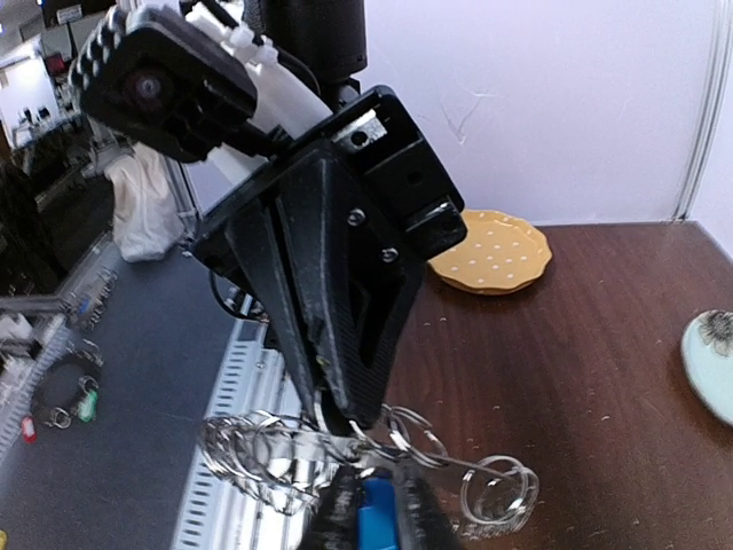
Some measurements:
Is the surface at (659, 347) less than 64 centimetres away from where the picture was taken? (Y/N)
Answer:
Y
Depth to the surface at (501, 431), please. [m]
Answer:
0.359
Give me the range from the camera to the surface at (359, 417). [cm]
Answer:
9.3
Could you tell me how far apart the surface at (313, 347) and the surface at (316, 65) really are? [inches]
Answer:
5.4
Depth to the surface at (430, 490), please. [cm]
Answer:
7.6
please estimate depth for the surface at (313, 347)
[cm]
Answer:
10.1
